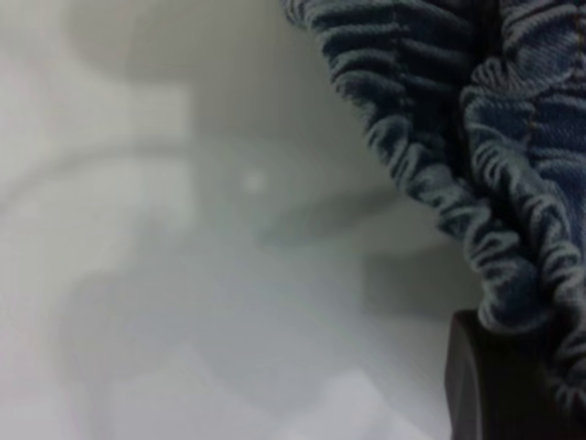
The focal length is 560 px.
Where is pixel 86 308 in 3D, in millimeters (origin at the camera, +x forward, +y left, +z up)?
(253, 95, -37)

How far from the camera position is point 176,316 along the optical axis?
0.258m

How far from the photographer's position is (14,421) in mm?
254

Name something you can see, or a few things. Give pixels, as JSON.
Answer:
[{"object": "gathered waistband", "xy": [512, 183]}]

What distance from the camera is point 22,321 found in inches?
9.82

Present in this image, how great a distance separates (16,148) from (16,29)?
4.9 centimetres

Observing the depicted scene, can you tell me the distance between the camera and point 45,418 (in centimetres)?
25.6

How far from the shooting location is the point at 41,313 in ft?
0.822

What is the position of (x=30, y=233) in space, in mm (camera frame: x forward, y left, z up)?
(245, 116, -3)

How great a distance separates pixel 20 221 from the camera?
0.244m

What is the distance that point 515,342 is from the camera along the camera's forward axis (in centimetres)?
11.3

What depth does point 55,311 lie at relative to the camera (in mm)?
251
